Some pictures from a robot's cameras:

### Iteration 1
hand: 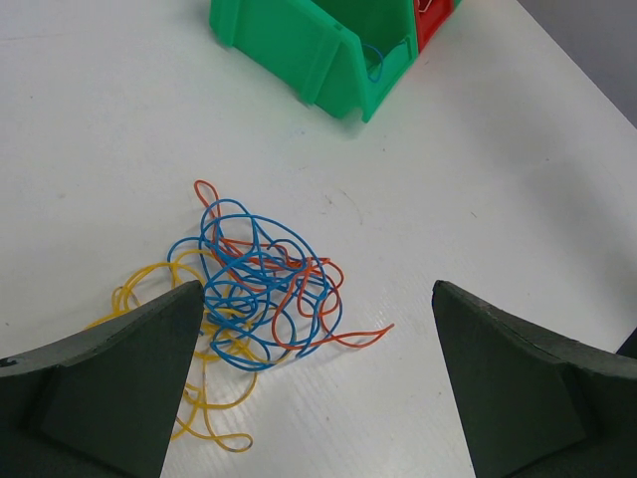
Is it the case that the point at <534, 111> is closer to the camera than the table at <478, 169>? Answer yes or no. no

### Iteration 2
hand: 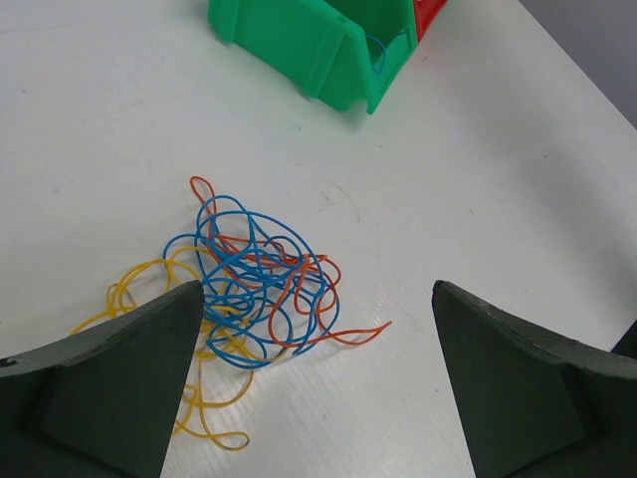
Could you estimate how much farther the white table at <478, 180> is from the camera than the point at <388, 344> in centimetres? approx. 10.8 cm
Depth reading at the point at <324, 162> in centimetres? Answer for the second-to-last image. approx. 32.8 cm
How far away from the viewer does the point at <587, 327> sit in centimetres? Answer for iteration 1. approx. 34.3 cm
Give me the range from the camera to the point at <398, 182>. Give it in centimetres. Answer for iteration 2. approx. 34.2 cm
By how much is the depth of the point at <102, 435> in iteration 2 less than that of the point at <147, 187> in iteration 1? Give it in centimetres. 18.4 cm
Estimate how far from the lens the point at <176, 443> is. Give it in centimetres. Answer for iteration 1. approx. 20.6 cm
